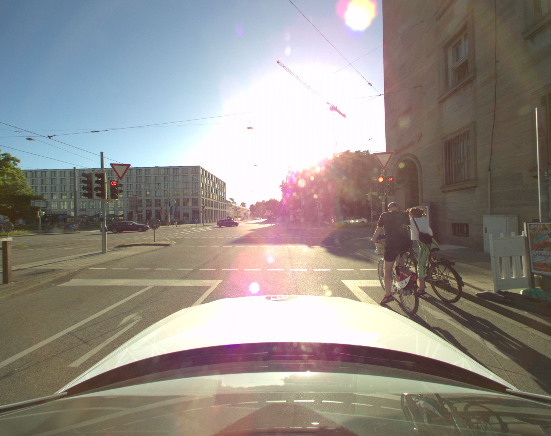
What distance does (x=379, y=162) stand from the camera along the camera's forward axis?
8347 millimetres

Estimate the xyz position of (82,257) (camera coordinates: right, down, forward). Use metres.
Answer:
(-7.72, 1.59, 8.10)

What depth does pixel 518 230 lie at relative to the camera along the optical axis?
12.2 ft

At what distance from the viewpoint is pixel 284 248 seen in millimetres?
10789

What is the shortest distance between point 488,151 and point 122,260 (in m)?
13.9

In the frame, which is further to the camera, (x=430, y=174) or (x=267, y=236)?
(x=267, y=236)

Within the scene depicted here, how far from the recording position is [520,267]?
370 centimetres

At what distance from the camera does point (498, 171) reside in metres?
7.05

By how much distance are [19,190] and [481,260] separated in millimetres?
60290

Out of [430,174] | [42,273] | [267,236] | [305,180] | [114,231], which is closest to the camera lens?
[42,273]

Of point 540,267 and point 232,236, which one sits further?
point 232,236

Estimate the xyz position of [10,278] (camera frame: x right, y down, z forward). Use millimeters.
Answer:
(-6402, 1460, 4911)

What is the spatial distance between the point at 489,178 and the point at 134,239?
21469mm

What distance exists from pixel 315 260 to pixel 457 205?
661 cm

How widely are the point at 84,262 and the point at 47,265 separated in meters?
0.96

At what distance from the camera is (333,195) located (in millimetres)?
42873

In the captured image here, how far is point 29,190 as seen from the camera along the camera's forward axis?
37.3 metres

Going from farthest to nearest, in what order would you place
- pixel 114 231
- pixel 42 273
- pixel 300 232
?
pixel 114 231
pixel 300 232
pixel 42 273

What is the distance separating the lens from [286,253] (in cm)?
913

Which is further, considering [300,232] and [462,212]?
[300,232]

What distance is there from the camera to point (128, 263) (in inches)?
286

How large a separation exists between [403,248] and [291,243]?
354 inches

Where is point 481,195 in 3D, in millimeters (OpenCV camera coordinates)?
(7524, -788, 7682)
